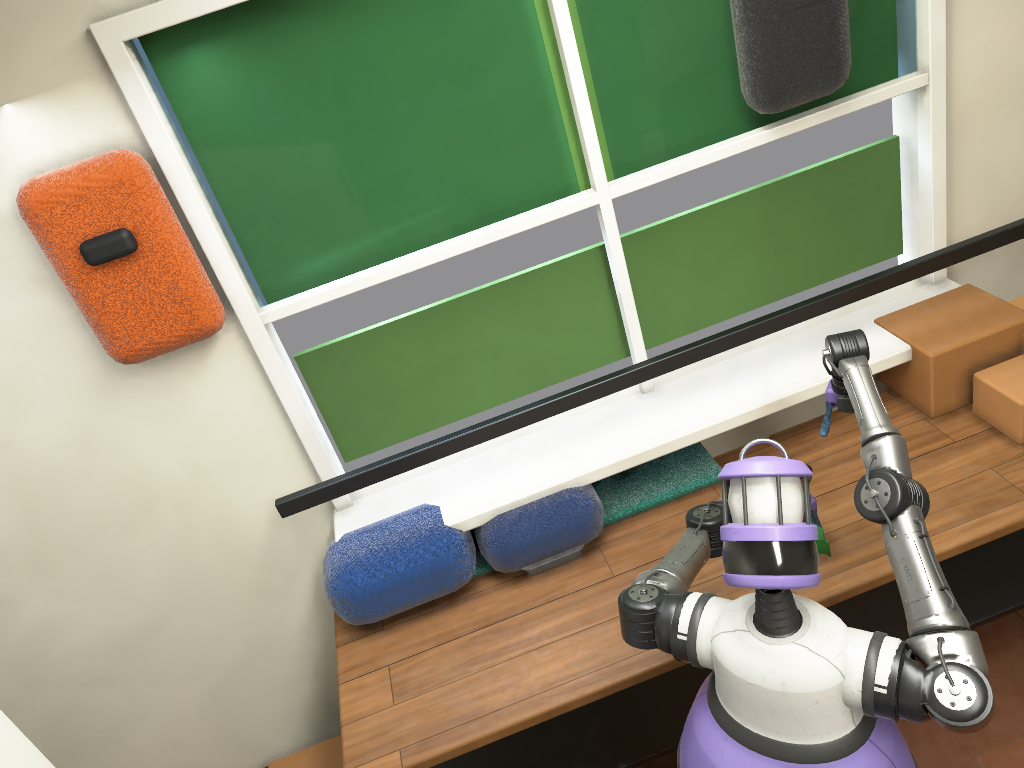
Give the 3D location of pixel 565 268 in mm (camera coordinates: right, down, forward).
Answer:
(152, -328, 2331)

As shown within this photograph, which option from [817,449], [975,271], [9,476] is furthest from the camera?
[975,271]

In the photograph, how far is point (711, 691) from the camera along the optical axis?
1.476 meters

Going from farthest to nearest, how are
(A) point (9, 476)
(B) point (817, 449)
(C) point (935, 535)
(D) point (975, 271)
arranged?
(D) point (975, 271)
(B) point (817, 449)
(A) point (9, 476)
(C) point (935, 535)

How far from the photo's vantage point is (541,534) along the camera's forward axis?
2.179 meters

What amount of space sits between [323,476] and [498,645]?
68.4cm

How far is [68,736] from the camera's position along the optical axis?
101.19 inches

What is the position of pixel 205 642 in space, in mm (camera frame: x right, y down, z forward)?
(-944, 796, 2526)

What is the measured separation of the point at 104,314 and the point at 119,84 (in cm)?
51.2

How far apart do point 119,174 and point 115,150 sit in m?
0.066

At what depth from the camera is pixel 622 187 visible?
2.134 meters

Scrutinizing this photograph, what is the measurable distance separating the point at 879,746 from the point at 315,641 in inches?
70.44

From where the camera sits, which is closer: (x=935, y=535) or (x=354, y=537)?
(x=935, y=535)

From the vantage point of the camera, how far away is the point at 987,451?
2165mm

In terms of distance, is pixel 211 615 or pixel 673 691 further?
pixel 211 615

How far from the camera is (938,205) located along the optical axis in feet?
7.794

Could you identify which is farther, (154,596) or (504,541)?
(154,596)

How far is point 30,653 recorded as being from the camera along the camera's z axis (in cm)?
239.7

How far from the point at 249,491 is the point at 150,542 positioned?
0.316 meters

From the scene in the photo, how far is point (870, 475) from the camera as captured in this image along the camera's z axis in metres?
1.435

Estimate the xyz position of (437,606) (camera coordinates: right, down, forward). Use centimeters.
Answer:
(-20.4, 61.0, 224.9)

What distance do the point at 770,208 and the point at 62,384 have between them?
198.0 centimetres

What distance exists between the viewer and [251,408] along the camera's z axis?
2.203 meters
